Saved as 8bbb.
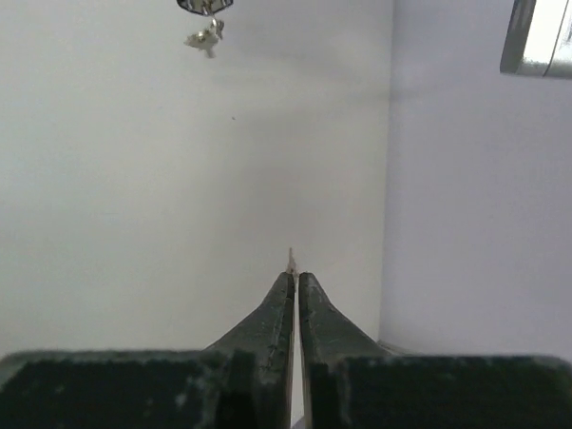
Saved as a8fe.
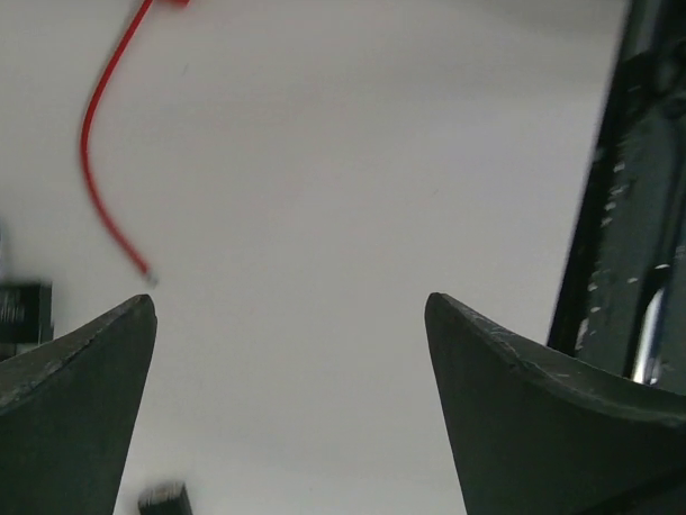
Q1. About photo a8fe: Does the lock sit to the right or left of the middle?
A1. Left.

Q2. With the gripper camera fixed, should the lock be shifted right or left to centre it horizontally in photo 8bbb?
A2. Left.

